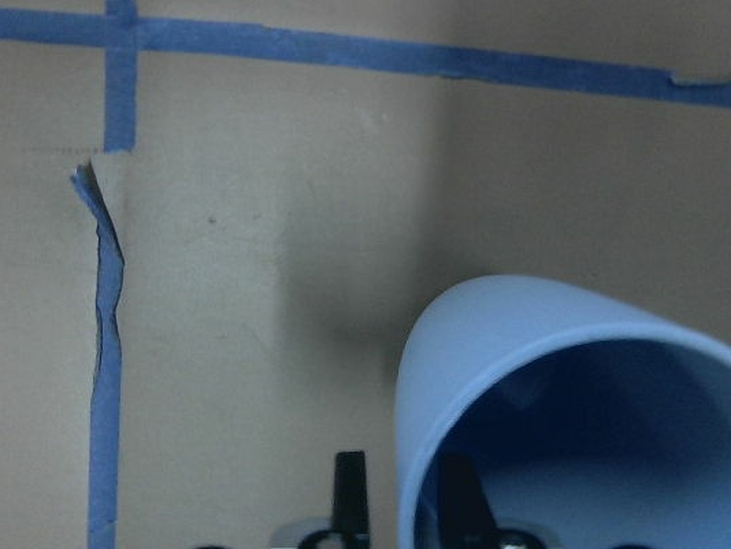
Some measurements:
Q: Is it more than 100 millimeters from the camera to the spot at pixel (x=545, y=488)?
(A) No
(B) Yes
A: B
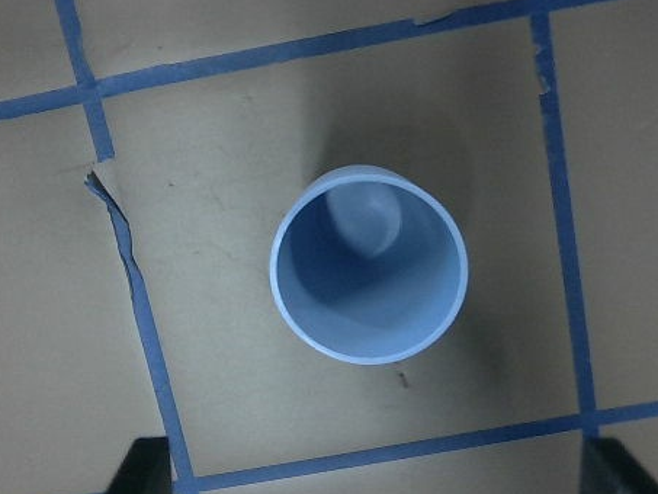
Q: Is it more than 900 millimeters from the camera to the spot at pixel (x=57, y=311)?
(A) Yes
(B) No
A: B
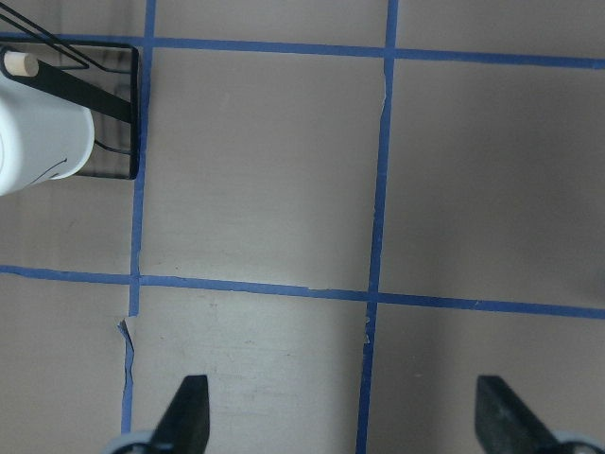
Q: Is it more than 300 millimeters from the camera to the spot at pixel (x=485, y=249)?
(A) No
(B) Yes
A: B
